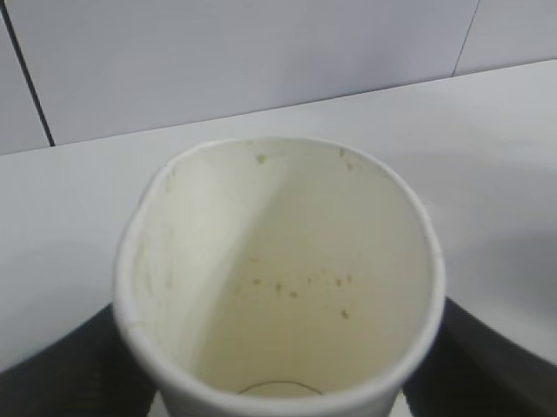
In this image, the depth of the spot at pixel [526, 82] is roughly 46.3 centimetres.
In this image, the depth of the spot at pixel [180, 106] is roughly 37.0 centimetres.
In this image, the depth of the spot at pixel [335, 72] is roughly 40.5 centimetres.
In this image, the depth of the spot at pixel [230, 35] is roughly 34.6 centimetres.
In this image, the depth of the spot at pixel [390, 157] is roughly 36.3 centimetres.
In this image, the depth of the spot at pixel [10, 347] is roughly 23.1 centimetres.
